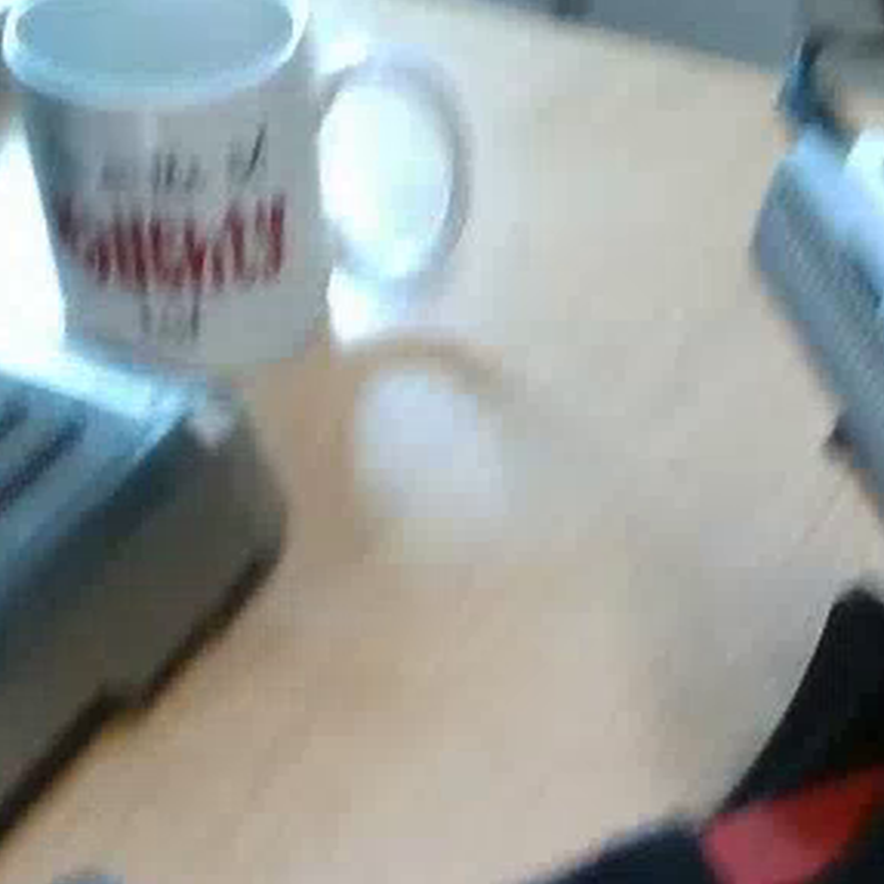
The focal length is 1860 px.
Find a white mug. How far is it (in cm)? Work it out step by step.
Location: (177, 97)
Endpoints: (41, 193), (451, 95)
Apparent span = √((451 − 41)² + (193 − 95)²) = 422 px
Physical span ≈ 11.6 cm
Depth = focal length × physical span ÷ apparent span = 1860 × 11.6 ÷ 422 = 51.1 cm
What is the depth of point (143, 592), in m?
0.430
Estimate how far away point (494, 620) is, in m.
0.476
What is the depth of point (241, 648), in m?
0.469
